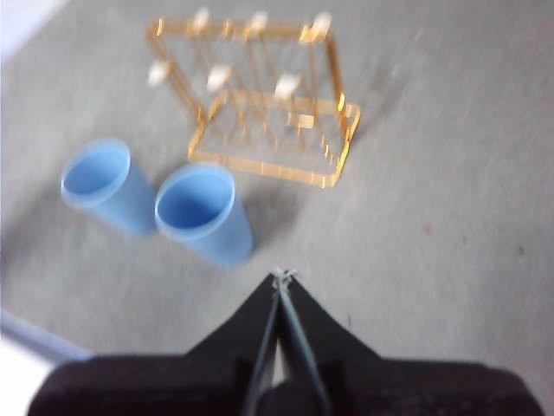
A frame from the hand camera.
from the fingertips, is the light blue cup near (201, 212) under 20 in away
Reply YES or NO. YES.
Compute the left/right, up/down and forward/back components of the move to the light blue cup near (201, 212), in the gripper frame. Left: 3.8 in; down: 3.8 in; forward: 12.4 in.
